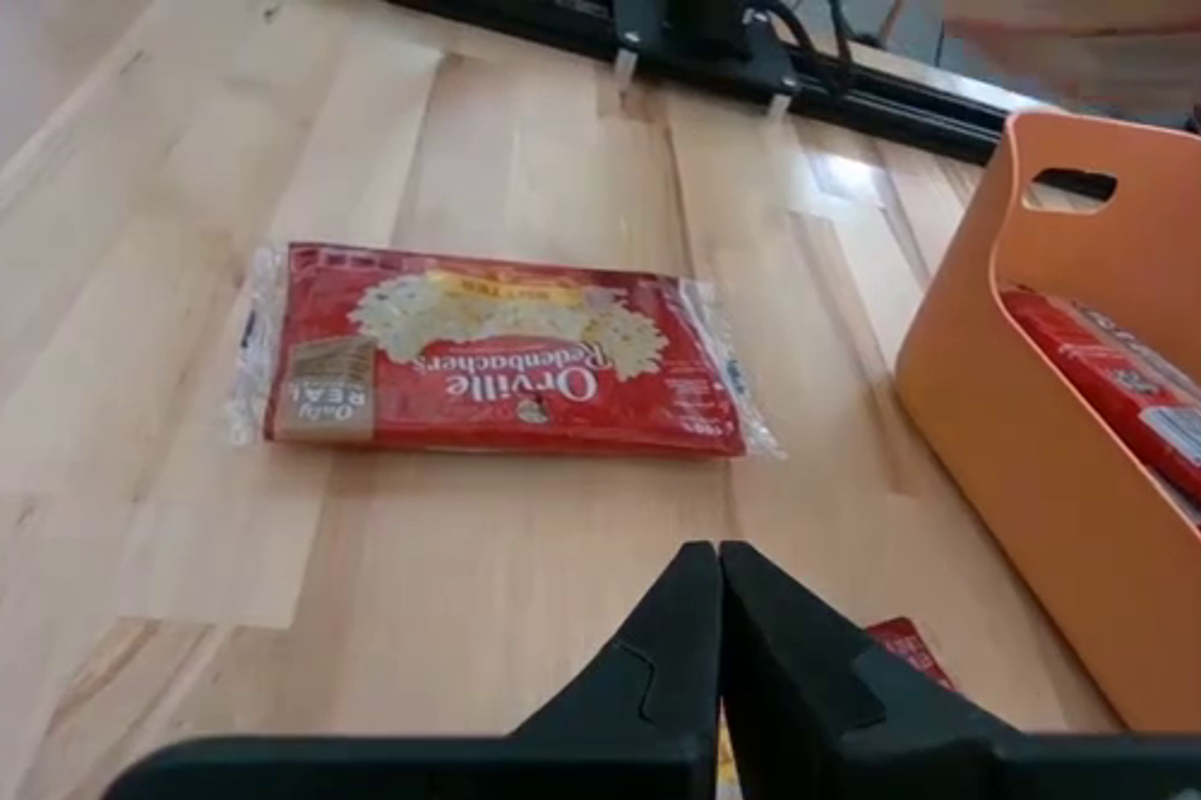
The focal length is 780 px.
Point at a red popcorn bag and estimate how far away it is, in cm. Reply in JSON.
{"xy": [411, 349], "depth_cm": 26.3}
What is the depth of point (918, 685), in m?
0.065
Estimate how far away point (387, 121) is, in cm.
37.7
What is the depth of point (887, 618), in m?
0.268
